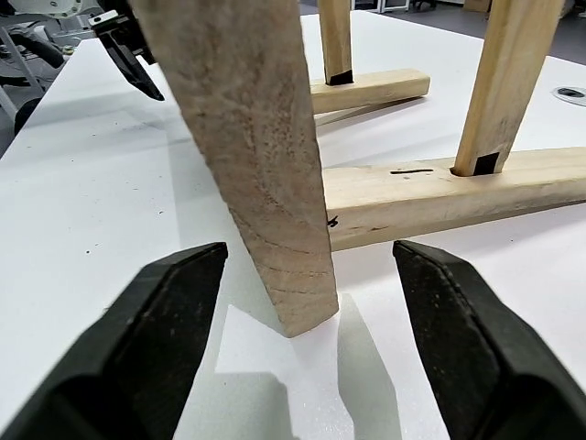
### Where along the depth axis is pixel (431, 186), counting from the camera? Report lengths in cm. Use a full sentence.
The distance from the camera to pixel (431, 186) is 14.8 centimeters.

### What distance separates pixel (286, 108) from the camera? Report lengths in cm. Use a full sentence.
Measured from the camera, pixel (286, 108) is 6.6 centimeters away.

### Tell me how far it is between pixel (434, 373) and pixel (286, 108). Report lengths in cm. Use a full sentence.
A string stretched from pixel (434, 373) to pixel (286, 108) would measure 7.7 centimeters.

